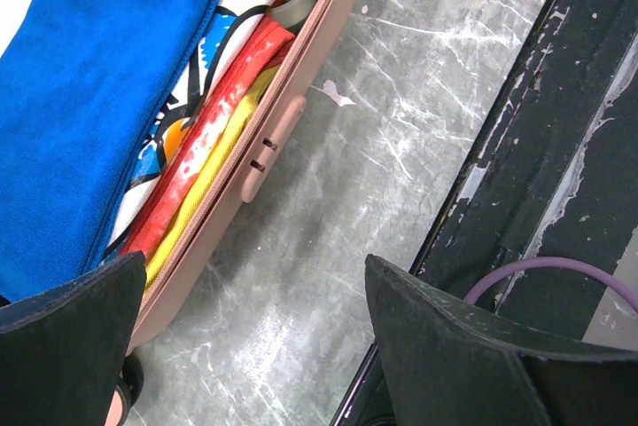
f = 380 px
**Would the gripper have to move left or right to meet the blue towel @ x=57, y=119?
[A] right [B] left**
[B]

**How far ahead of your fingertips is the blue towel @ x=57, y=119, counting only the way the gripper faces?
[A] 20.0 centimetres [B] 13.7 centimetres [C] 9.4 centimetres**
[B]

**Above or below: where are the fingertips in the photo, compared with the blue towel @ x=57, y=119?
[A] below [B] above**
[A]

